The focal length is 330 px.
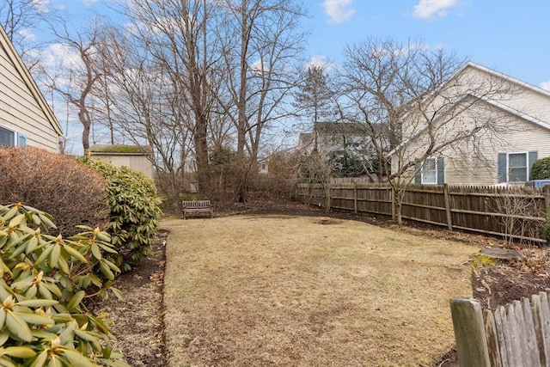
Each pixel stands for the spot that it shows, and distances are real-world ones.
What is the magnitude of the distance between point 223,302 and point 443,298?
290 centimetres

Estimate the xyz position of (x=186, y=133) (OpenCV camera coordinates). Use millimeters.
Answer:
(-4075, -2306, 15477)

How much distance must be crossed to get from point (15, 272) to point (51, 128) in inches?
350

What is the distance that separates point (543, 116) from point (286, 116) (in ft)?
38.0

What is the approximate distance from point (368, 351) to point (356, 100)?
9999mm

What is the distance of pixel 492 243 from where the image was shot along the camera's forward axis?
25.4 feet

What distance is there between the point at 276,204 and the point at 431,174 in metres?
7.77

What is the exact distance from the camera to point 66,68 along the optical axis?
56.4 feet

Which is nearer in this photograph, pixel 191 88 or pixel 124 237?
pixel 124 237

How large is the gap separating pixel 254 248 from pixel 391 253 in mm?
2917

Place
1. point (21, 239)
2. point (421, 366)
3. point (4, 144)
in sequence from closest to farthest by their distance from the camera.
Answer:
point (21, 239) < point (421, 366) < point (4, 144)

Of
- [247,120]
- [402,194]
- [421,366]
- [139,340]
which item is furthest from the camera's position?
[247,120]

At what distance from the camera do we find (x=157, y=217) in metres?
6.01

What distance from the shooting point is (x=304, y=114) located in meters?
18.1

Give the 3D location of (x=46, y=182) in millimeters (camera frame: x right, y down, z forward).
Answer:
(-2584, -10, 3789)

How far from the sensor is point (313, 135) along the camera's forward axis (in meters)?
19.0

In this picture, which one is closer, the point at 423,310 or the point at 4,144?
the point at 423,310

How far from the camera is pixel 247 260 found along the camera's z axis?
253 inches

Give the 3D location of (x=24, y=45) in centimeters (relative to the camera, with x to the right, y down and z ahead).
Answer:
(-1164, -639, 1555)

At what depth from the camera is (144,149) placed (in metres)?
15.5

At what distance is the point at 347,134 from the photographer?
748 inches

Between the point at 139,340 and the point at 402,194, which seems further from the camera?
the point at 402,194

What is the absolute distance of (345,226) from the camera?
10.8 metres
